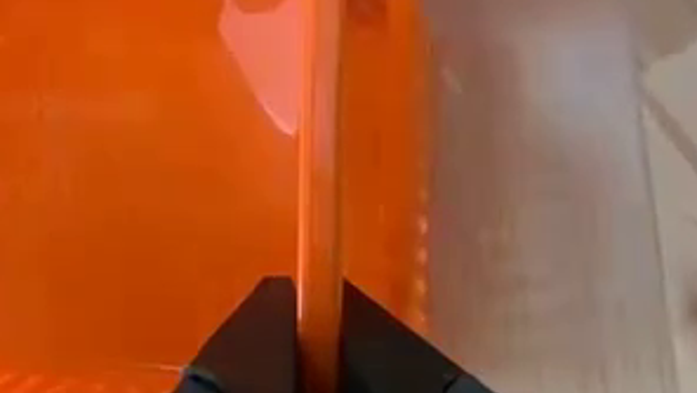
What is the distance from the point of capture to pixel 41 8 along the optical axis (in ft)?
0.600

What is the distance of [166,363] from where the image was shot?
6.92 inches

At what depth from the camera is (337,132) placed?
0.090 meters

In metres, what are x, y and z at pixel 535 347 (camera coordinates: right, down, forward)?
(0.040, 0.033, 0.175)

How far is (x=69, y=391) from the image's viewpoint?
172mm

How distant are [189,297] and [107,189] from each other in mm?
33

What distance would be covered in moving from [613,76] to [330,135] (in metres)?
0.108

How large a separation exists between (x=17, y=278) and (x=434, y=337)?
10.4 centimetres

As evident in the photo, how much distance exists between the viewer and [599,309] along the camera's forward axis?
0.171m

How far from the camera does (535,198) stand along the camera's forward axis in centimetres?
18.0

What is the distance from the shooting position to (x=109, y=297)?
178 millimetres

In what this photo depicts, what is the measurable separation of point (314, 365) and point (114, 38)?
0.120 m

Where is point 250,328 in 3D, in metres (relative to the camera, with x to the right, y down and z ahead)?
(-0.011, 0.015, 0.085)

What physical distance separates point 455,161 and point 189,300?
0.072m

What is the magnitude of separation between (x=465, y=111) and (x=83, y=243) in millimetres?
98

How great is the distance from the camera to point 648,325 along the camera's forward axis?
16.7cm

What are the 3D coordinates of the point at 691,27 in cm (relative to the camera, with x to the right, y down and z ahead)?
(13.1, -6.6, 31.4)

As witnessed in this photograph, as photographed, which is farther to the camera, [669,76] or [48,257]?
[669,76]

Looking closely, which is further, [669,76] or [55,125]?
[669,76]

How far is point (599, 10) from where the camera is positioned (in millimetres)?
181
